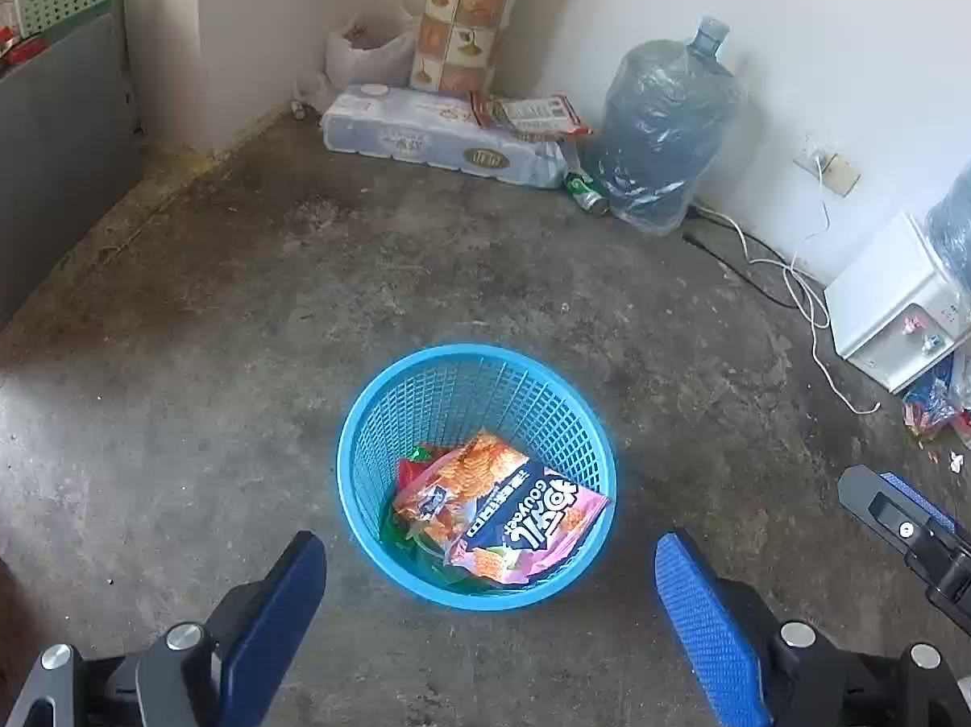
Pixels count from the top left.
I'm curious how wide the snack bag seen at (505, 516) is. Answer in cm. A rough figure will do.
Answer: Around 12 cm, I'd say.
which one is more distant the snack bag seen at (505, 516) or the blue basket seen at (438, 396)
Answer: The blue basket is the farther one.
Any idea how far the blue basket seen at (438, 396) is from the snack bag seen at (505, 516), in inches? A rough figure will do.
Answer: Around 6 in, point to point.
